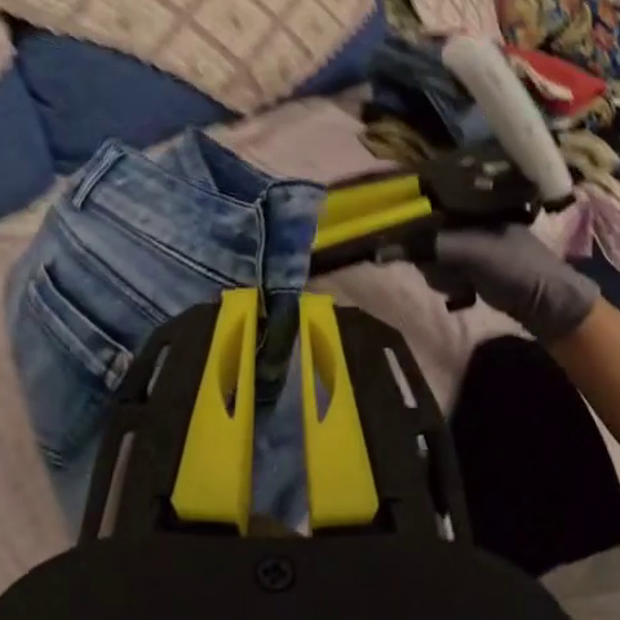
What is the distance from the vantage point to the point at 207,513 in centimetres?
6.1

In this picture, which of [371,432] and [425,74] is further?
[425,74]

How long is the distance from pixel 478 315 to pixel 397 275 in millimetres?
150

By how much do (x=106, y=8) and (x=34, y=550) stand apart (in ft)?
3.094

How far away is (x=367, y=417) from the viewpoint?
0.080 m

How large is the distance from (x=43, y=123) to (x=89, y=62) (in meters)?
0.169

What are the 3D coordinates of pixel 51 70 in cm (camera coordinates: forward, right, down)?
(53.2, -53.7, -50.3)

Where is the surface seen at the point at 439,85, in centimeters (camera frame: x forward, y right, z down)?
(75.7, 32.8, -53.9)

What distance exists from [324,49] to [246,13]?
0.286 m

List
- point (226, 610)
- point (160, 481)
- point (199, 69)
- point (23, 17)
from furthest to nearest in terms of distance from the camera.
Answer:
1. point (199, 69)
2. point (23, 17)
3. point (160, 481)
4. point (226, 610)

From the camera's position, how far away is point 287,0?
780mm

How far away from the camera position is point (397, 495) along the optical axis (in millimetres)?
66

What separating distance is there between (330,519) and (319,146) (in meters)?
0.911

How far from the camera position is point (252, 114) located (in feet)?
2.975

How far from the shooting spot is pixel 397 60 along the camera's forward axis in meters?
0.838

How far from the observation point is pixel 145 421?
74mm

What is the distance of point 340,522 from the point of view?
63 mm

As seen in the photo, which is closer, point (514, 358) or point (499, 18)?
point (514, 358)

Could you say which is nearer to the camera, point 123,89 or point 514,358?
point 514,358

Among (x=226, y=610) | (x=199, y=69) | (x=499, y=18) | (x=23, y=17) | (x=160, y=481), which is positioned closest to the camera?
(x=226, y=610)

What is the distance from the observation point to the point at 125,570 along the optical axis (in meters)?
0.045

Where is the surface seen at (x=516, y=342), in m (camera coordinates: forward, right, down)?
(0.523, 0.324, 0.054)

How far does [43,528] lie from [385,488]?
0.422 metres
